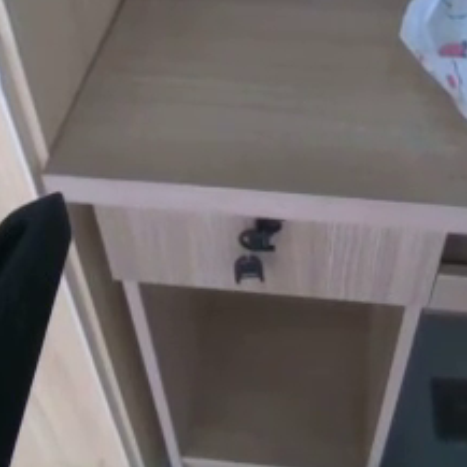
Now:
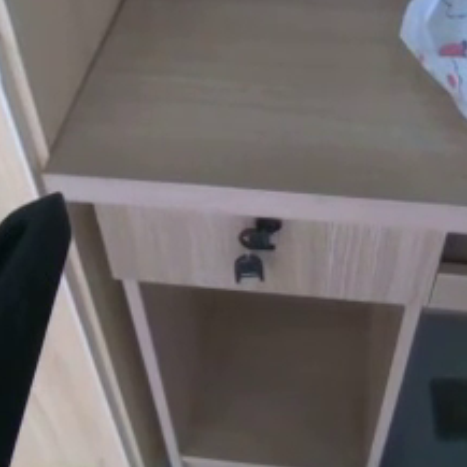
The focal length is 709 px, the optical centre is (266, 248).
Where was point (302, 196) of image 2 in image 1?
[302, 197]
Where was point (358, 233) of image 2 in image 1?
[358, 234]
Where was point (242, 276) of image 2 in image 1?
[242, 277]
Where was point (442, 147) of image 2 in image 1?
[442, 148]
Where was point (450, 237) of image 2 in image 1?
[450, 238]
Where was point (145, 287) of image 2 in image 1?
[145, 288]
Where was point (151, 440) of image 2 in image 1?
[152, 440]
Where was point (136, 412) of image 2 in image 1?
[136, 412]
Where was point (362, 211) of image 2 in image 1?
[362, 212]
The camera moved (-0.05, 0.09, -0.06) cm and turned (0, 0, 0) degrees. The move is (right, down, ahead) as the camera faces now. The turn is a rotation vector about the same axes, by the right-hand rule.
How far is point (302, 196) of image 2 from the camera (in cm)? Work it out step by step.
Same point in image 1: (302, 197)
Lens distortion: small
Without the rotation = (302, 197) rotated by (0, 0, 0) degrees = (302, 197)
Parallax in y = 197 - 196 = 1 px, too small to triangulate
Estimated depth ≈ 53.8 cm
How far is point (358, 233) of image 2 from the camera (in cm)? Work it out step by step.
Same point in image 1: (358, 234)
Lens distortion: small
Without the rotation = (358, 234) rotated by (0, 0, 0) degrees = (358, 234)
Parallax in y = 234 - 233 = 1 px, too small to triangulate
Estimated depth ≈ 57.7 cm
